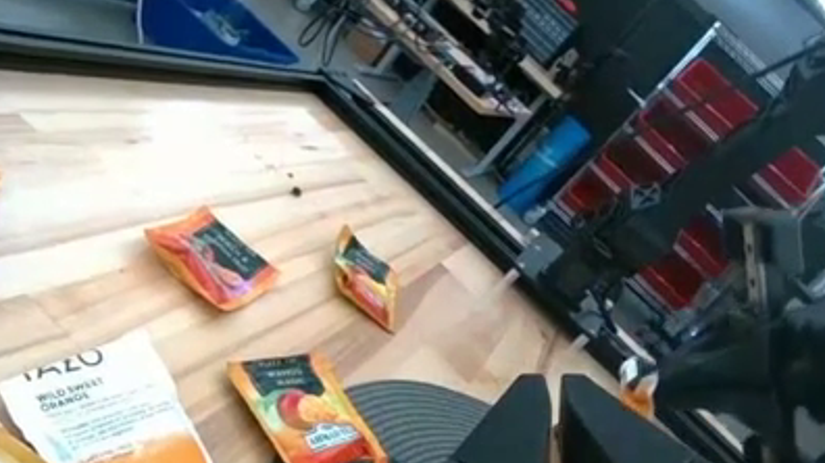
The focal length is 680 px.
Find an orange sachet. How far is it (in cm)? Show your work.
Position in the image: (209, 257)
Edge pixels: (171, 224), (253, 298)
Apparent span = sqrt((253 - 171)**2 + (298 - 224)**2) = 110 px
Real span ~ 6.4 cm
Depth = focal length * real span / apparent span = 680 * 6.4 / 110 = 39.6 cm
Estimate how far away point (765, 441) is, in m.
0.396
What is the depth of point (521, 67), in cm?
453.3
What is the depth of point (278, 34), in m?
3.411
